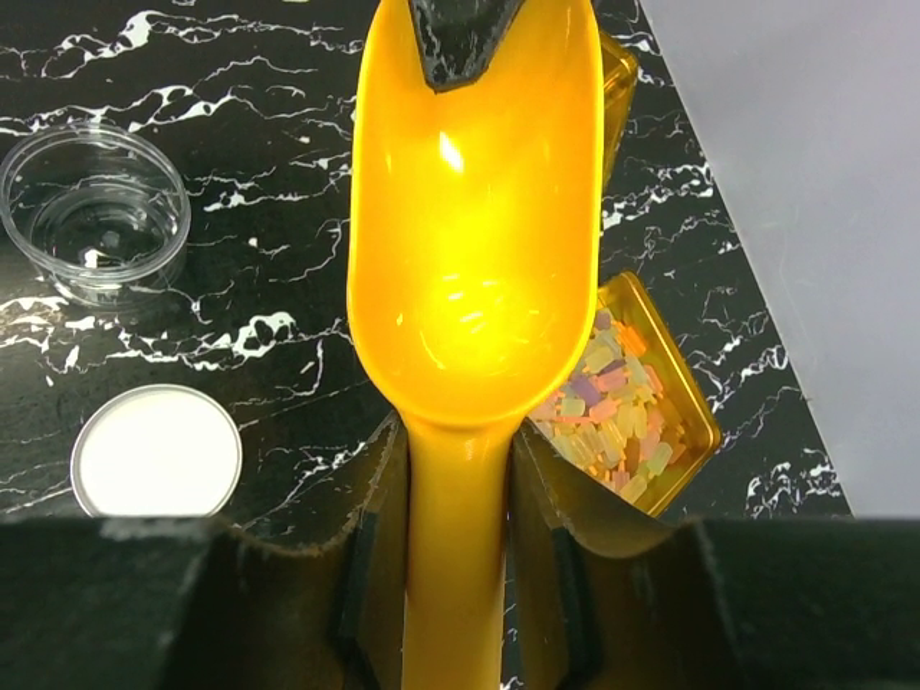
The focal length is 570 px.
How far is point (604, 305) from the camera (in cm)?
48.6
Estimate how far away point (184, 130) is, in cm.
36.9
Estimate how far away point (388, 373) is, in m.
0.128
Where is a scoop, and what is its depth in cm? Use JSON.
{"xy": [477, 180], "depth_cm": 13.7}
